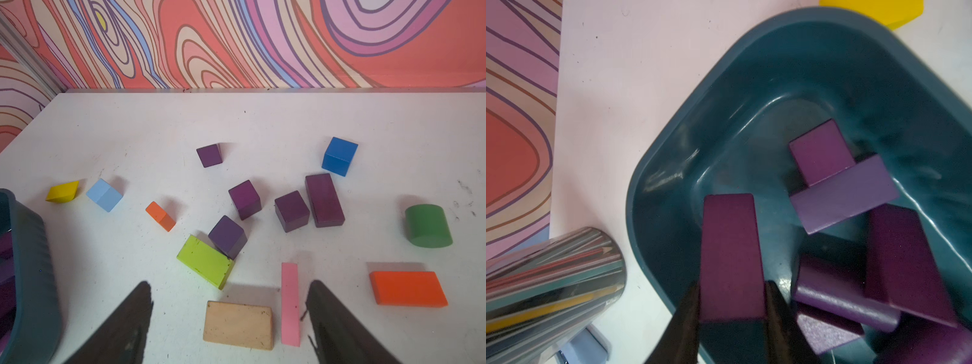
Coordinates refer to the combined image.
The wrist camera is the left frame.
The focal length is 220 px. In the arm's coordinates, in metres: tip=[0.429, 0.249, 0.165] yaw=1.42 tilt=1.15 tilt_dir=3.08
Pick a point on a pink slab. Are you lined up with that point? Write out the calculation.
Pink slab: at (291, 303)
Spot straight below the gripper: (257, 326)
Offset right in the picture ≈ 0.032 m
Offset up in the picture ≈ 0.016 m
Picture right, in the arm's axes = (cos(yaw), sin(yaw)) = (cos(1.42), sin(1.42)) = (0.150, 0.989)
Picture up, in the arm's axes = (-sin(yaw), cos(yaw)) = (-0.989, 0.150)
Move = offset right × picture right + offset up × picture up = 0.032 × (0.150, 0.989) + 0.016 × (-0.989, 0.150) = (-0.011, 0.034) m
Target = tip + move = (0.429, 0.249) + (-0.011, 0.034) = (0.418, 0.283) m
Length of the move = √((-0.011)² + 0.034²) = 0.036 m
Lined up (within 0.02 m)? 0.036 ≥ 0.02, so no
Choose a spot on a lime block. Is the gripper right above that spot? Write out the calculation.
Lime block: at (204, 260)
Spot straight below the gripper: (257, 326)
Offset right in the picture ≈ -0.057 m
Offset up in the picture ≈ 0.059 m
Picture right, in the arm's axes = (cos(yaw), sin(yaw)) = (cos(1.42), sin(1.42)) = (0.150, 0.989)
Picture up, in the arm's axes = (-sin(yaw), cos(yaw)) = (-0.989, 0.150)
Move = offset right × picture right + offset up × picture up = -0.057 × (0.150, 0.989) + 0.059 × (-0.989, 0.150) = (-0.067, -0.048) m
Target = tip + move = (0.429, 0.249) + (-0.067, -0.048) = (0.362, 0.201) m
Length of the move = √((-0.067)² + (-0.048)²) = 0.082 m
Lined up (within 0.02 m)? 0.082 ≥ 0.02, so no
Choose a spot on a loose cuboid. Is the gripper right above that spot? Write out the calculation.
Loose cuboid: at (324, 200)
Spot straight below the gripper: (257, 326)
Offset right in the picture ≈ 0.085 m
Offset up in the picture ≈ 0.114 m
Picture right, in the arm's axes = (cos(yaw), sin(yaw)) = (cos(1.42), sin(1.42)) = (0.150, 0.989)
Picture up, in the arm's axes = (-sin(yaw), cos(yaw)) = (-0.989, 0.150)
Move = offset right × picture right + offset up × picture up = 0.085 × (0.150, 0.989) + 0.114 × (-0.989, 0.150) = (-0.100, 0.101) m
Target = tip + move = (0.429, 0.249) + (-0.100, 0.101) = (0.329, 0.350) m
Length of the move = √((-0.100)² + 0.101²) = 0.142 m
Lined up (within 0.02 m)? 0.142 ≥ 0.02, so no
